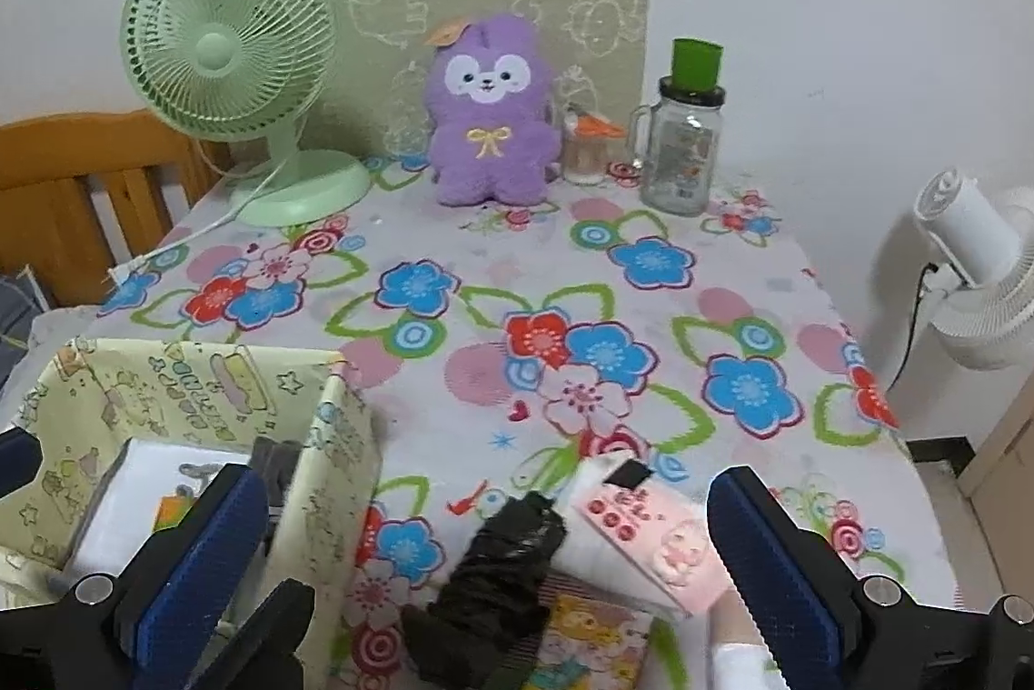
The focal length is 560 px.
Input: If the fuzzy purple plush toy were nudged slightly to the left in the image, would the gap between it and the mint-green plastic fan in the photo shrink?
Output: yes
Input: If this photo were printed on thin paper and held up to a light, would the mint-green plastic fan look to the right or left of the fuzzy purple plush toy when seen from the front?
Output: left
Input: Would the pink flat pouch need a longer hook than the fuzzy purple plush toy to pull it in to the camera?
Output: no
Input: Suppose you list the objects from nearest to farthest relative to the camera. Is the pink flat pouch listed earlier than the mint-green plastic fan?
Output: yes
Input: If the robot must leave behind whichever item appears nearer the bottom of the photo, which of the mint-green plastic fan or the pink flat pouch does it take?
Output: the mint-green plastic fan
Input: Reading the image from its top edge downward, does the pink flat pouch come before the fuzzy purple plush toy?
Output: no
